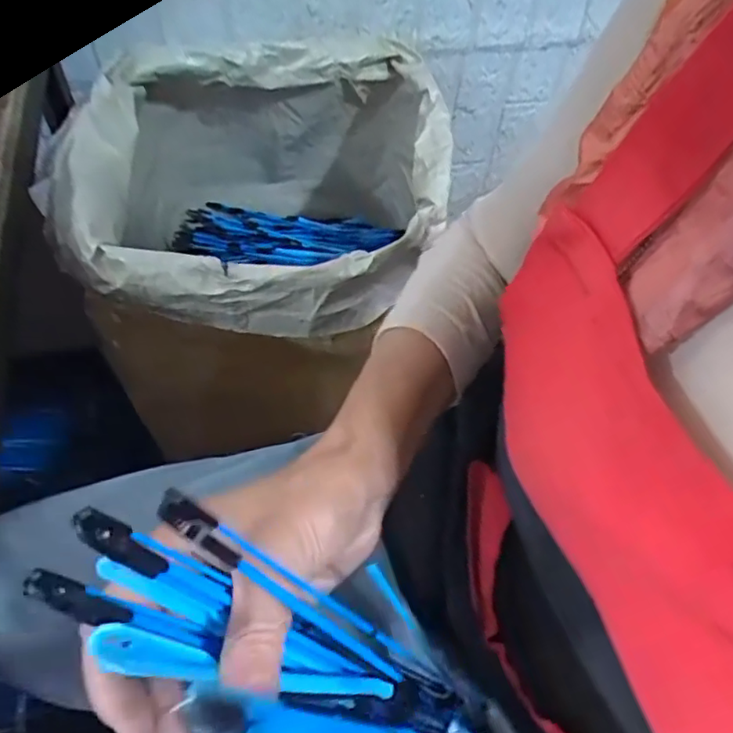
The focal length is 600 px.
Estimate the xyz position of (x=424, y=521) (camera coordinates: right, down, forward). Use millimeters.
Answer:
(39, 106, 413)

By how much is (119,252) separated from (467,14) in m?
0.555

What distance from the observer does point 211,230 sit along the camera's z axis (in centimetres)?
75.8

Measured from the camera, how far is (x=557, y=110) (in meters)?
0.852

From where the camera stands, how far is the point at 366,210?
87.2 cm

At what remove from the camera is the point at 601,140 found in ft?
0.728

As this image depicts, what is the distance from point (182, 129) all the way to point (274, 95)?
115 mm

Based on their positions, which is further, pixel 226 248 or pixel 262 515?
pixel 226 248

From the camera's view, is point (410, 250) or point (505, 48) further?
point (505, 48)

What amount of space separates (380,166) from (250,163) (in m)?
0.166

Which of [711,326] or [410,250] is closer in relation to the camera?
[711,326]

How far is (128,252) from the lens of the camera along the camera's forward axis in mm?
435

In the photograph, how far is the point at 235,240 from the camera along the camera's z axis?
75.7cm

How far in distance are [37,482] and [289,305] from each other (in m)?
0.597

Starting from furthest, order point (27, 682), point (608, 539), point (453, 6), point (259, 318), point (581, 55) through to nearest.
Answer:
point (581, 55), point (453, 6), point (259, 318), point (27, 682), point (608, 539)

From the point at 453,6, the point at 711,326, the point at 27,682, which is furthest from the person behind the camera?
the point at 453,6

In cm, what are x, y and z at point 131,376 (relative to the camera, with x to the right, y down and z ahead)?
(-23.3, 1.0, 59.6)

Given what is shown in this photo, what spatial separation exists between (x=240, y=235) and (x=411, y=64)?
284mm

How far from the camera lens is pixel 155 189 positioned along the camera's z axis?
0.747 m

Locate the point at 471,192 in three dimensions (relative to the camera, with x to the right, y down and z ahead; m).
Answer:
(0.162, -0.270, 0.932)

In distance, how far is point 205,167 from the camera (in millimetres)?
726

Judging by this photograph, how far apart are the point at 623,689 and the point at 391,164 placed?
686 mm

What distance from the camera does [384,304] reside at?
1.747ft
